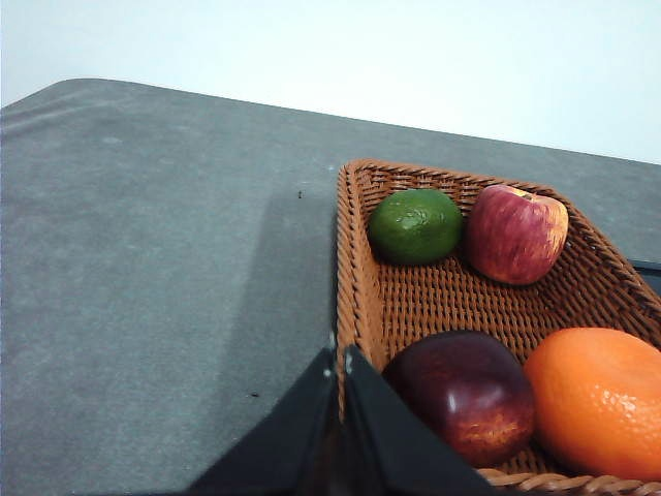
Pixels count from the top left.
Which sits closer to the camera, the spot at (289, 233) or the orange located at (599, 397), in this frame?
Going with the orange located at (599, 397).
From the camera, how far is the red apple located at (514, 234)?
About 33.1cm.
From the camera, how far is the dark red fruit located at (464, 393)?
19.2cm from the camera.
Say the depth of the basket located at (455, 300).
Maybe 34.0cm.
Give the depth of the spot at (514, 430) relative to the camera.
Around 19.3cm.
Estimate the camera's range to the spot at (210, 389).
Around 25.6cm.
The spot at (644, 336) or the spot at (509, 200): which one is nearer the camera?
The spot at (644, 336), by the look of it.
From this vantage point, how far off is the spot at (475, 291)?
The depth is 35.4cm.
